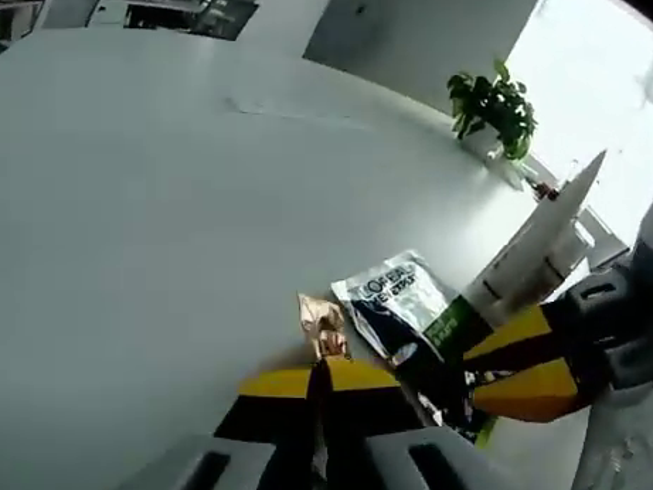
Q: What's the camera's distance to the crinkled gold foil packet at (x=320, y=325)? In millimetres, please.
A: 131 millimetres.
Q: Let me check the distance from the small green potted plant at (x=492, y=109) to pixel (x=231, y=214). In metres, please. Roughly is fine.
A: 0.96 metres.
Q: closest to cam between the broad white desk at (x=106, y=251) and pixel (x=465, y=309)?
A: The broad white desk at (x=106, y=251).
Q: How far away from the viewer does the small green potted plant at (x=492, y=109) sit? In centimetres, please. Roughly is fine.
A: 81 centimetres.
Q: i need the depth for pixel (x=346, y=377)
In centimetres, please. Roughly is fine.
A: 9 centimetres.
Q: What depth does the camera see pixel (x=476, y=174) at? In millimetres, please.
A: 681 millimetres.
